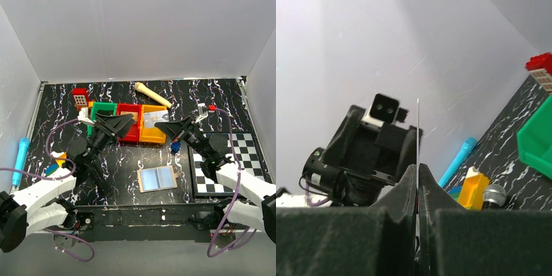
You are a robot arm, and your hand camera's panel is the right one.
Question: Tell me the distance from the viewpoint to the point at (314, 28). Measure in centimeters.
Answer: About 71.3 centimeters

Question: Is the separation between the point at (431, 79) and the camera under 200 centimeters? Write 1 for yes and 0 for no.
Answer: 1

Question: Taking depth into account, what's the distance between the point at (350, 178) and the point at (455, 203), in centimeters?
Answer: About 26.2 centimeters

